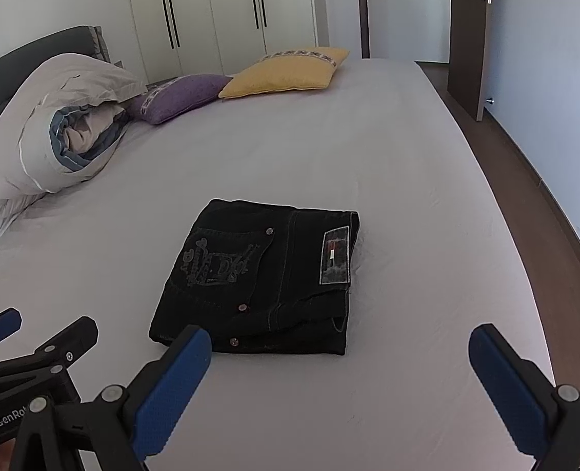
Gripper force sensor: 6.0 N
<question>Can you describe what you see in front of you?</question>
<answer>I see a folded dark garment lying on a pale bed, with a purple cushion, a yellow cushion and a bundle of bedding further back, and my gripper in the foreground.</answer>
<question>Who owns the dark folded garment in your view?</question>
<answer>I can't tell from the photo.</answer>
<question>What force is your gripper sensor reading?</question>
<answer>6.0 N</answer>
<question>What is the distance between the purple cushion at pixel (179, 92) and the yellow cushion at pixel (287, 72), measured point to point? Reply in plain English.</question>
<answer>Straight-line distance, the purple cushion at pixel (179, 92) to the yellow cushion at pixel (287, 72): 17.1 inches.</answer>
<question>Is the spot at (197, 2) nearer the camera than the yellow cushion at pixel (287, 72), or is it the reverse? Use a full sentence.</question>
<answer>Comparing how far the spot at (197, 2) and the yellow cushion at pixel (287, 72) are from the camera, the nearer is the yellow cushion at pixel (287, 72).</answer>
